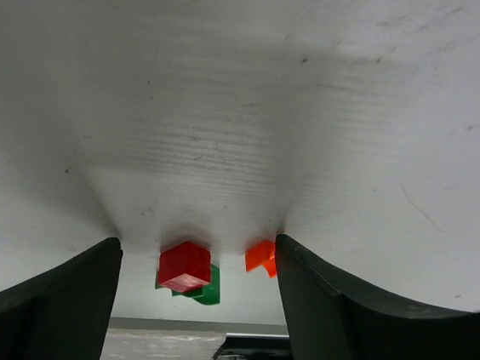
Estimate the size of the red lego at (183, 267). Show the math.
Actual size ≈ 2.4 cm
Opposite edges: (159, 267), (210, 267)
Size in pixels = 210 − 159 = 51 px
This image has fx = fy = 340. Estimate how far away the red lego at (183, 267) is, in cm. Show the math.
Distance = focal length × actual size / size in pixels = 340 × 2.4 / 51 = 16.0 cm
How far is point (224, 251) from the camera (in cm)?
16.5
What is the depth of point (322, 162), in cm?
11.1
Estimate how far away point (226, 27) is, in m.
0.073
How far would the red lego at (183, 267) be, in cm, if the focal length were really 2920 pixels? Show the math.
Distance = focal length × actual size / size in pixels = 2920 × 2.4 / 51 = 137.4 cm
